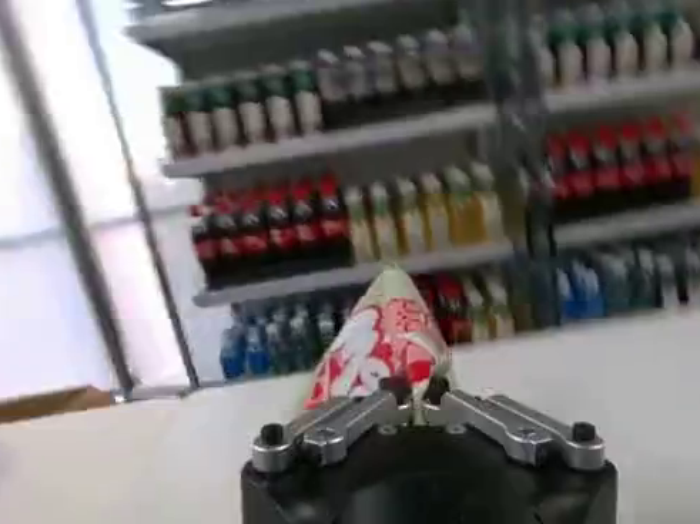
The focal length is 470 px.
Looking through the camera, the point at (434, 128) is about 1.2 metres away.
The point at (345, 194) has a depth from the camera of 1.3 metres.
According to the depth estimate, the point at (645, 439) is 0.4 metres from the camera.
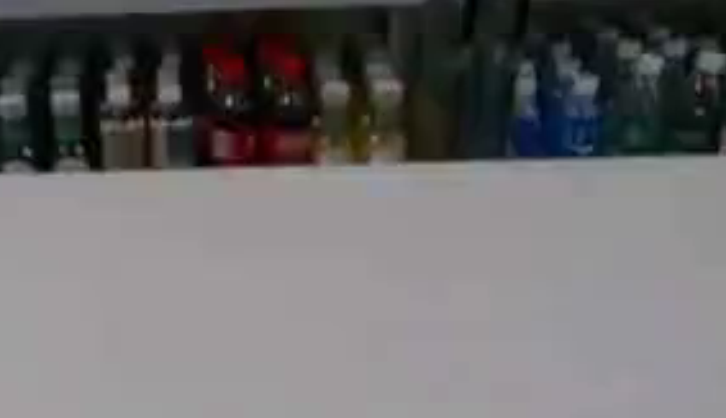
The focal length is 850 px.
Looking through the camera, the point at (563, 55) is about 1.3 metres away.
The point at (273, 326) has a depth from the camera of 0.3 metres.
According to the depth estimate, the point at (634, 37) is 1.4 metres from the camera.
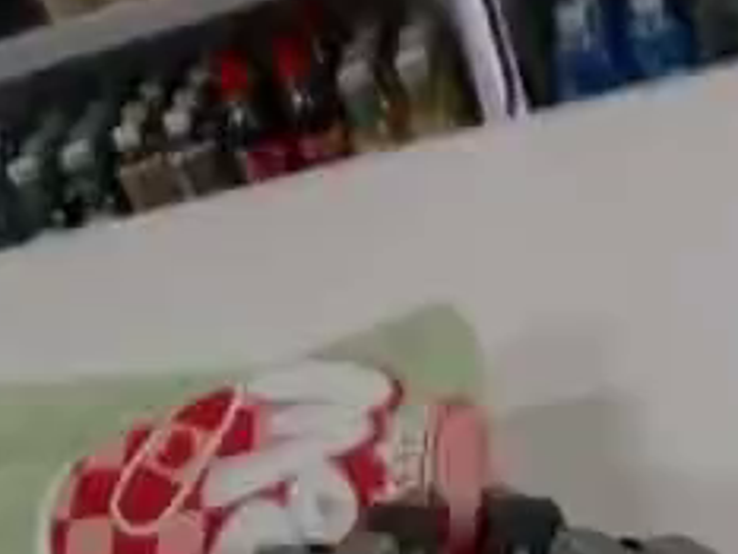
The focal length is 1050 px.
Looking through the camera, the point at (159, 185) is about 1.3 metres away.
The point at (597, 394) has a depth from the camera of 0.3 metres.
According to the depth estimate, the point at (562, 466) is 0.3 metres from the camera.
